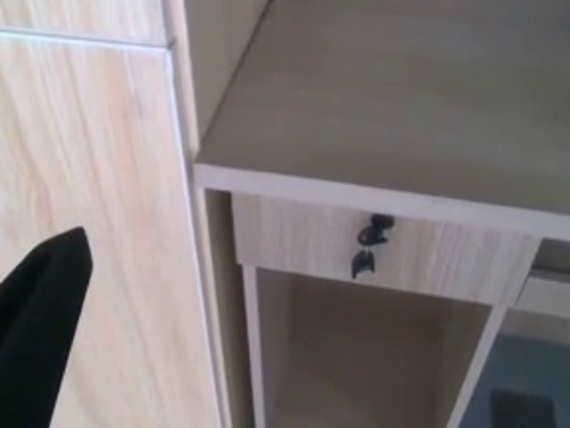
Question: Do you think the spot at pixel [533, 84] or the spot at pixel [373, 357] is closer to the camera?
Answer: The nearer one is the spot at pixel [533, 84].

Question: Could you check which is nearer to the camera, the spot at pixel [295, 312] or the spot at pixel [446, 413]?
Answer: The spot at pixel [446, 413] is closest.

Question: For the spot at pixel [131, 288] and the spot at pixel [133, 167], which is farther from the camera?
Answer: The spot at pixel [131, 288], it's more distant.

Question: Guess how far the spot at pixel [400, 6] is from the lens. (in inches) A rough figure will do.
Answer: I'd say 28 in.

